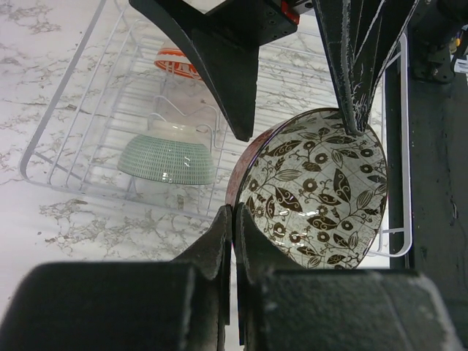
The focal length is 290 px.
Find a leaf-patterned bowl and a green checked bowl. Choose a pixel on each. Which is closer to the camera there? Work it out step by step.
Leaf-patterned bowl: at (309, 180), depth ~ 20.9 cm
Green checked bowl: at (168, 153), depth ~ 28.8 cm
Compare the depths: 20.9 < 28.8
Closer: leaf-patterned bowl
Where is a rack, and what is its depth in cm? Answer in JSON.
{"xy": [93, 116], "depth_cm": 42.8}
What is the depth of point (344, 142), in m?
0.185
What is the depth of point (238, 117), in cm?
21.3
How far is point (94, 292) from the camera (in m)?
0.033
